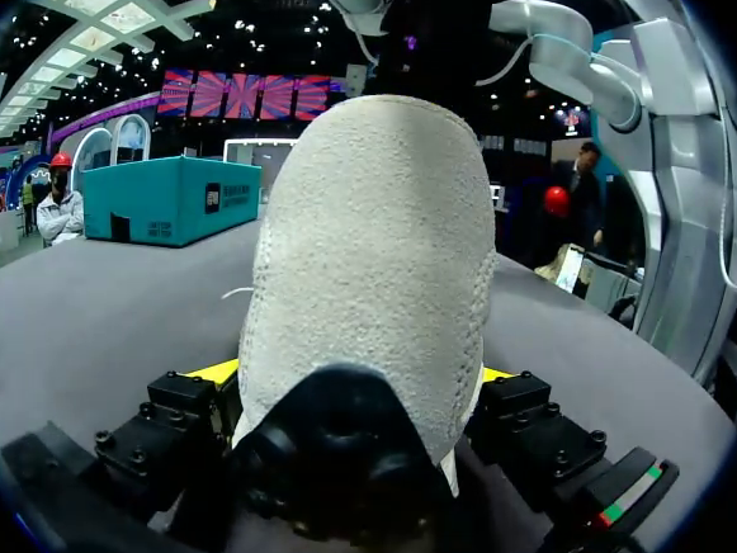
nearer of the spot at pixel (215, 214) and the spot at pixel (215, 104): the spot at pixel (215, 214)
the spot at pixel (504, 392) distance to camera: 6.6 cm
nearer the camera, the spot at pixel (168, 80) or the spot at pixel (561, 395): the spot at pixel (561, 395)
camera range to the spot at pixel (204, 412): 5.9 cm
the spot at pixel (194, 71) depth estimate: 332.8 cm
the spot at pixel (215, 104)–the spot at pixel (504, 392) distance: 599.9 cm
